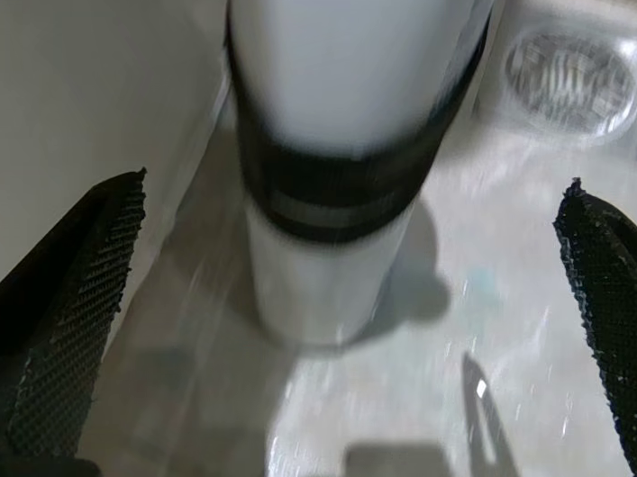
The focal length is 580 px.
Where should a robot be, left or right of the round floor drain, to pull it away from the side edge of the picture it's nearest? Left
Which way should I slide the crop box to centre the round floor drain, right or left? Right
